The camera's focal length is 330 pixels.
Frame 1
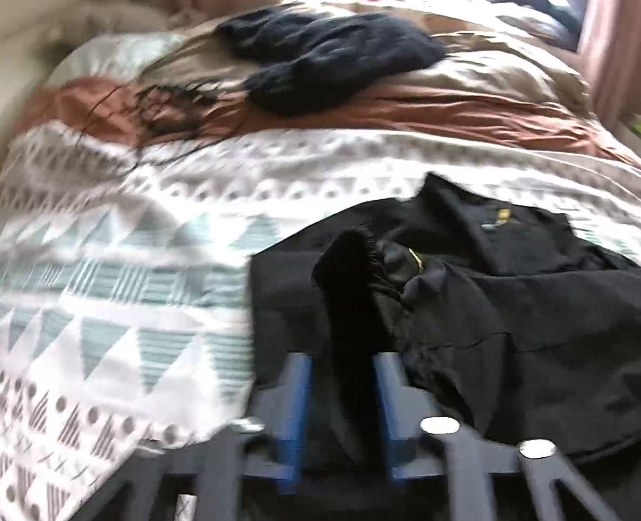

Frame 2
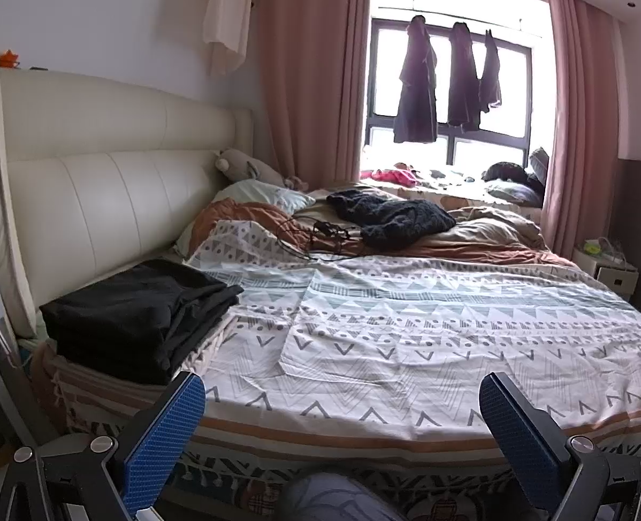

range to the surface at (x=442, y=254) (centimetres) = 125
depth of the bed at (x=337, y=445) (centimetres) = 38
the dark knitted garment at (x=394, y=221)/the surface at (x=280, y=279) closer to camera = surface at (x=280, y=279)
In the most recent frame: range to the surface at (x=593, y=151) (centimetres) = 153
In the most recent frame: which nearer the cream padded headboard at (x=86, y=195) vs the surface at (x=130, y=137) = cream padded headboard at (x=86, y=195)
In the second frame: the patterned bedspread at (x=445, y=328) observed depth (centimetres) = 70
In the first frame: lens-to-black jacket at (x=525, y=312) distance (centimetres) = 27
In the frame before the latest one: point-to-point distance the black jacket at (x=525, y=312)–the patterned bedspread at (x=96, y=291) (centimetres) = 47
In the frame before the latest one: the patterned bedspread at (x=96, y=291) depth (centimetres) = 32
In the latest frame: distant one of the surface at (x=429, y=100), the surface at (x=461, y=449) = surface at (x=429, y=100)
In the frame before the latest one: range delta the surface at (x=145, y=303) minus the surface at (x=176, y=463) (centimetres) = 25
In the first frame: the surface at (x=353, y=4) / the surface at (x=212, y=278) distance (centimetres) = 125
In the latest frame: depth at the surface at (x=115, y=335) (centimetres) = 39
